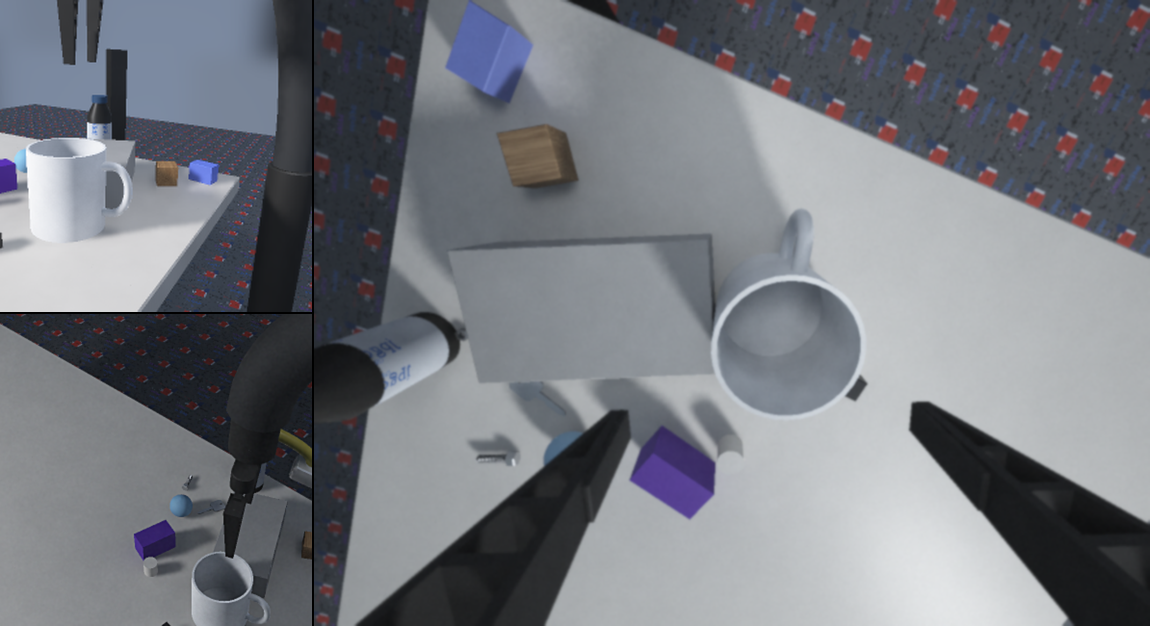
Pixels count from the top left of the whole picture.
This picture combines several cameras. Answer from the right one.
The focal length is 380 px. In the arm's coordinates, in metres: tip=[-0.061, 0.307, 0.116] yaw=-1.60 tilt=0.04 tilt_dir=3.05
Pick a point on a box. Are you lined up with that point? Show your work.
Box: pixel (588, 307)
Spot straight below the gripper: (745, 292)
Error right in the image ≈ -0.111 m
Error up in the image ≈ 0.005 m, after correcting for the viewing angle (in raw pixels, the point is below the landing spot)
Image right, in the arm's axes = (cos(yaw), sin(yaw)) = (cos(-1.60), sin(-1.60)) = (-0.029, -1.000)
Image up, in the arm's axes = (-sin(yaw), cos(yaw)) = (1.000, -0.029)
Move = error right × image right + error up × image up = -0.111 × (-0.029, -1.000) + 0.005 × (1.000, -0.029) = (0.008, 0.111) m
Target = tip + move = (-0.061, 0.307) + (0.008, 0.111) = (-0.053, 0.418) m
Distance to move = √(0.008² + 0.111²) = 0.111 m
Lined up (within 0.02 m)? 0.111 ≥ 0.02, so no
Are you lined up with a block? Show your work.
Block: pixel (675, 473)
Spot straight below the gripper: (745, 292)
Error right in the image ≈ -0.063 m
Error up in the image ≈ -0.145 m
Image right, in the arm's axes = (cos(yaw), sin(yaw)) = (cos(-1.60), sin(-1.60)) = (-0.029, -1.000)
Image up, in the arm's axes = (-sin(yaw), cos(yaw)) = (1.000, -0.029)
Move = error right × image right + error up × image up = -0.063 × (-0.029, -1.000) + (-0.145) × (1.000, -0.029) = (-0.143, 0.067) m
Target = tip + move = (-0.061, 0.307) + (-0.143, 0.067) = (-0.204, 0.374) m
Distance to move = √((-0.143)² + 0.067²) = 0.158 m
Lined up (within 0.02 m)? 0.158 ≥ 0.02, so no
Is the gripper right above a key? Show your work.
Key: pixel (533, 392)
Spot straight below the gripper: (745, 292)
Error right in the image ≈ -0.192 m
Error up in the image ≈ -0.087 m
Image right, in the arm's axes = (cos(yaw), sin(yaw)) = (cos(-1.60), sin(-1.60)) = (-0.029, -1.000)
Image up, in the arm's axes = (-sin(yaw), cos(yaw)) = (1.000, -0.029)
Move = error right × image right + error up × image up = -0.192 × (-0.029, -1.000) + (-0.087) × (1.000, -0.029) = (-0.081, 0.195) m
Target = tip + move = (-0.061, 0.307) + (-0.081, 0.195) = (-0.142, 0.502) m
Distance to move = √((-0.081)² + 0.195²) = 0.211 m
Lined up (within 0.02 m)? 0.211 ≥ 0.02, so no
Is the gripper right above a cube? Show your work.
Cube: pixel (537, 157)
Spot straight below the gripper: (745, 292)
Error right in the image ≈ -0.141 m
Error up in the image ≈ 0.105 m
Image right, in the arm's axes = (cos(yaw), sin(yaw)) = (cos(-1.60), sin(-1.60)) = (-0.029, -1.000)
Image up, in the arm's axes = (-sin(yaw), cos(yaw)) = (1.000, -0.029)
Move = error right × image right + error up × image up = -0.141 × (-0.029, -1.000) + 0.105 × (1.000, -0.029) = (0.109, 0.138) m
Target = tip + move = (-0.061, 0.307) + (0.109, 0.138) = (0.048, 0.445) m
Distance to move = √(0.109² + 0.138²) = 0.176 m
Lined up (within 0.02 m)? 0.176 ≥ 0.02, so no
